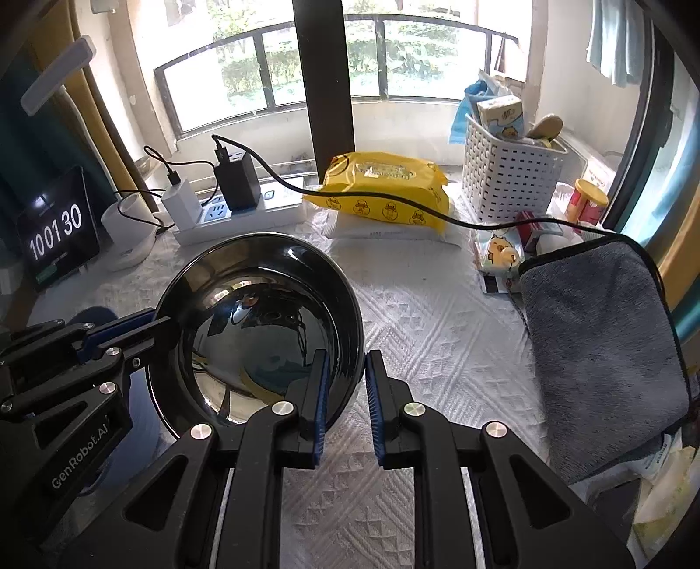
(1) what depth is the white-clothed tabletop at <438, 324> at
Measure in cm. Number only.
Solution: 21.8
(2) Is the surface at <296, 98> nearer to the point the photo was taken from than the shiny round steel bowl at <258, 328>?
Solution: no
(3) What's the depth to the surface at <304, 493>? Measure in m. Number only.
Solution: 0.145
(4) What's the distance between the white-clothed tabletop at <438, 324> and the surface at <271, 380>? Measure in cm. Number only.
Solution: 14.4
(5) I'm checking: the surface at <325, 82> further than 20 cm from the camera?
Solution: yes
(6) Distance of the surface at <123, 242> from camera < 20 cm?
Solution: no
